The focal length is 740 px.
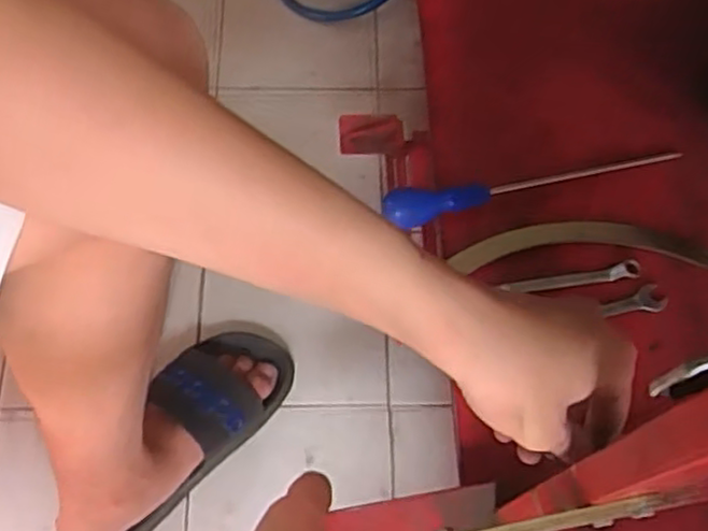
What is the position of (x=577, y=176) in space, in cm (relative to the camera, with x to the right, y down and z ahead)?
(19.5, -7.7, 64.4)

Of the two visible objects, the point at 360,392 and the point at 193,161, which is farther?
the point at 360,392

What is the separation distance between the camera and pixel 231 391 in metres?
0.71

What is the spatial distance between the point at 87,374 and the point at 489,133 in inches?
17.13

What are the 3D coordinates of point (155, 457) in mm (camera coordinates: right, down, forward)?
(-176, 170, 654)

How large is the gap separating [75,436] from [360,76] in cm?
56.2

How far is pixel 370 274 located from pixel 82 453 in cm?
35.0

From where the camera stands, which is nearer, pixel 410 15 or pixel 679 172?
pixel 679 172

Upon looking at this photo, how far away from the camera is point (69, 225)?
0.955 feet

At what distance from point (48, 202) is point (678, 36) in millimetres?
596

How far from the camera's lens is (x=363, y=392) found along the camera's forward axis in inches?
29.69

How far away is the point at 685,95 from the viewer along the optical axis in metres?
0.66

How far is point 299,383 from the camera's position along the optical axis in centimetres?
76.1

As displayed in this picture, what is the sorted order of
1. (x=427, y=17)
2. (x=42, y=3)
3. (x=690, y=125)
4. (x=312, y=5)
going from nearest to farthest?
1. (x=42, y=3)
2. (x=690, y=125)
3. (x=427, y=17)
4. (x=312, y=5)

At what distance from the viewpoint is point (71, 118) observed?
265 mm

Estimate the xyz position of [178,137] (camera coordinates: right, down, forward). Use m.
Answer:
(-0.066, -0.048, 0.276)

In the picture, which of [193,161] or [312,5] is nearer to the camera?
[193,161]

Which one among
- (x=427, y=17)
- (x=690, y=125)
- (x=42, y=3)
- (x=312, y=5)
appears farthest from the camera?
(x=312, y=5)

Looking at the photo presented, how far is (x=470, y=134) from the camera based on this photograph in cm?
72.3

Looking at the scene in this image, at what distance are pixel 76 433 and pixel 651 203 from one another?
0.52m

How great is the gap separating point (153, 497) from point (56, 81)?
482 millimetres

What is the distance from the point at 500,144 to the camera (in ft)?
2.33

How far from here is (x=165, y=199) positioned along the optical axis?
28.4cm
